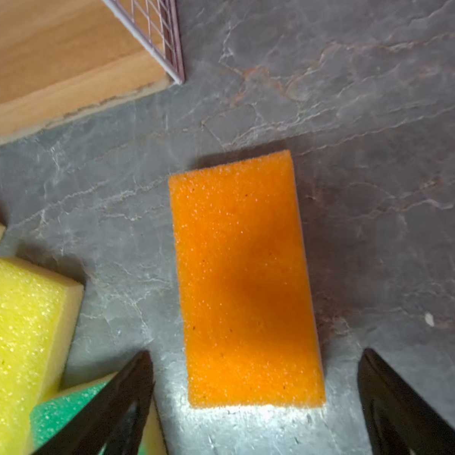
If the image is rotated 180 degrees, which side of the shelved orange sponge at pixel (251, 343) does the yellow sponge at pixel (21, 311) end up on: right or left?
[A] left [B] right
[B] right

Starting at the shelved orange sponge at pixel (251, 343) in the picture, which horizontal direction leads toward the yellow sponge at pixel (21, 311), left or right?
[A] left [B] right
[A] left

